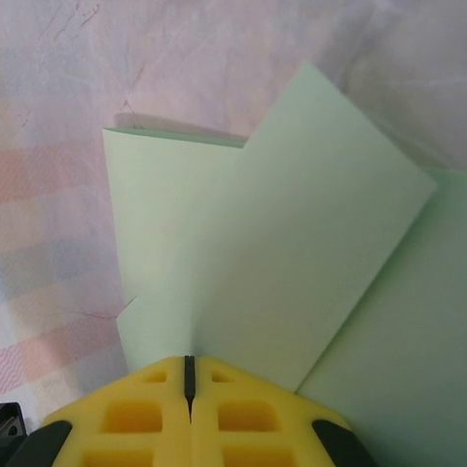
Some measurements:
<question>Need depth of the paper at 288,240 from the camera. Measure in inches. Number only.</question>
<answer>2.4</answer>
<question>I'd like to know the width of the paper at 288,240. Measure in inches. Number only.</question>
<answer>1.3</answer>
